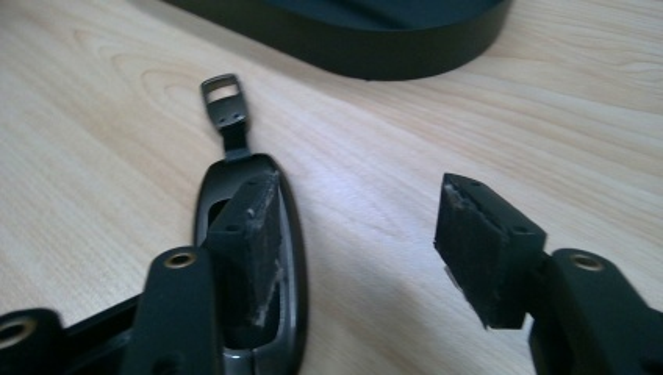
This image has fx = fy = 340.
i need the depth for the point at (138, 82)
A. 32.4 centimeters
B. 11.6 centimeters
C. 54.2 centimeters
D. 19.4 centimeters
D

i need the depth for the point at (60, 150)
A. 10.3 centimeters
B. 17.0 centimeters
B

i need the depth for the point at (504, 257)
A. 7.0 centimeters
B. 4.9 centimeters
A

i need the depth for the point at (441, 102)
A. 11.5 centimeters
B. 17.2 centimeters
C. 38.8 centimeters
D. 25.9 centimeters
B

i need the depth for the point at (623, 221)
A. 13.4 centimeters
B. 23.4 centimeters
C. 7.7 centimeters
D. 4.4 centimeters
A

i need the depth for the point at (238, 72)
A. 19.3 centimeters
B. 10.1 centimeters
A

